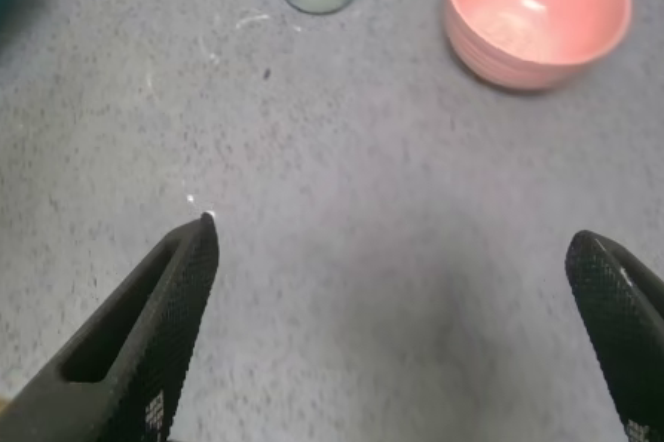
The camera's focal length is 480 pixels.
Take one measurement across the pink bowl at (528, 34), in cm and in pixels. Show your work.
Physical span ~ 12.8 cm
Opposite edges: (449, 39), (621, 39)
Span in the image = 621 - 449 = 172 px
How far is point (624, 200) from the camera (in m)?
0.399
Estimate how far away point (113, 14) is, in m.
0.421
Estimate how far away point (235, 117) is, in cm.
39.7
